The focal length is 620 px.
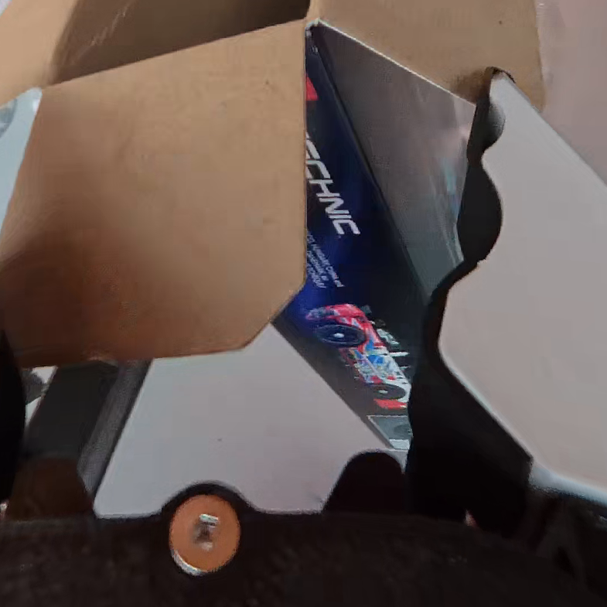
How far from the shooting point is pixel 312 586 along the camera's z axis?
57 mm

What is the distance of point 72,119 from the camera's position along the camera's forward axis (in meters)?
0.137

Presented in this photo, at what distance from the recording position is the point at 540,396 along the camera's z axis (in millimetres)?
75

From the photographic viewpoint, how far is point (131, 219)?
126 millimetres

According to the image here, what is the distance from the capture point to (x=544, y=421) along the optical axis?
7.3 centimetres

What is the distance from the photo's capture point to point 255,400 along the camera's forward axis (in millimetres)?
534

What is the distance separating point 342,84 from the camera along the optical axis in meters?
0.129

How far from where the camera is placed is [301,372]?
52.7cm
